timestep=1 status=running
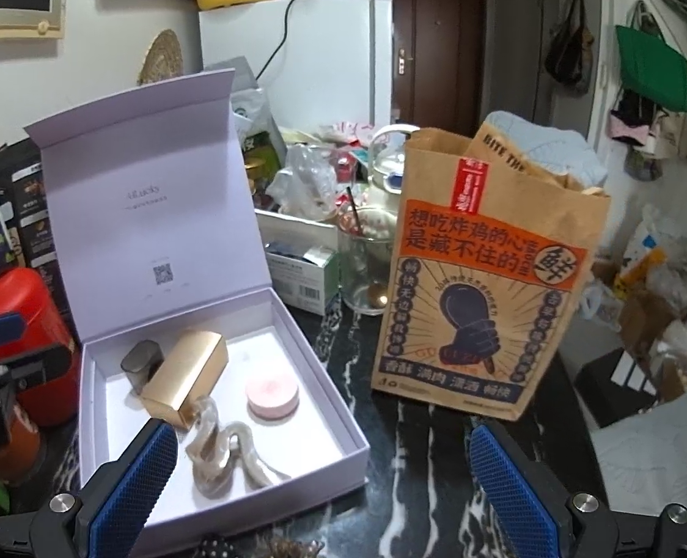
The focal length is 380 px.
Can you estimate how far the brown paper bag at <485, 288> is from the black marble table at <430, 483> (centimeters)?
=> 16.8
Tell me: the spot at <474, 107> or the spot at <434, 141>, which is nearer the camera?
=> spot at <434, 141>
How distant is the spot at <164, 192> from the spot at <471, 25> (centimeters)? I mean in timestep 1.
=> 378.1
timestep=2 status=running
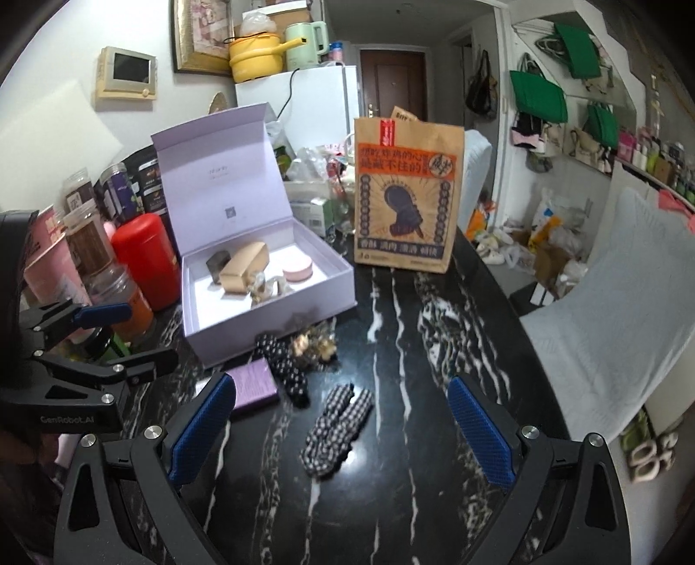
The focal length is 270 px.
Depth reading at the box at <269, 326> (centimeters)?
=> 31.4
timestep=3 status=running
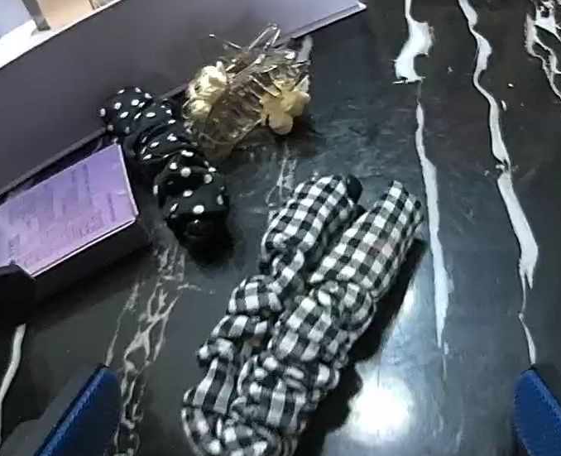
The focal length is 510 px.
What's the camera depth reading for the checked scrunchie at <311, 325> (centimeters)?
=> 12.2
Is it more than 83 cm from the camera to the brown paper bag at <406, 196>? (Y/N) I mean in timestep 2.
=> N
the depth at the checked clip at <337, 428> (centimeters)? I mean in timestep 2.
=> 20.8
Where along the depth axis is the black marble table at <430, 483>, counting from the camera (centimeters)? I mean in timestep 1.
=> 27.8
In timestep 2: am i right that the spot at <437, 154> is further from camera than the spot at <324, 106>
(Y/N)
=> N
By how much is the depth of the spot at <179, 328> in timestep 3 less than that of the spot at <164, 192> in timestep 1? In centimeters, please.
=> 19.1
